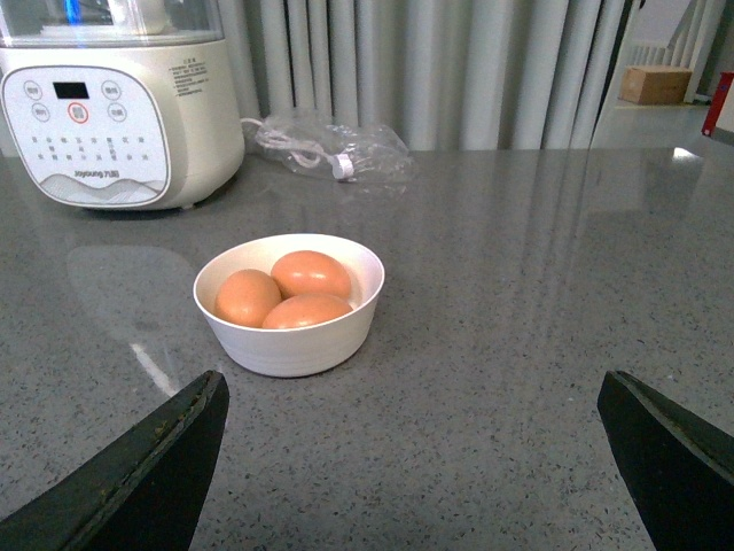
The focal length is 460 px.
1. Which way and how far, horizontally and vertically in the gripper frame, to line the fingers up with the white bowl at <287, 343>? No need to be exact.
Left by 5 cm, then down by 8 cm.
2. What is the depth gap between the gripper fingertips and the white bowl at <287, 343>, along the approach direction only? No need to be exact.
12 cm.
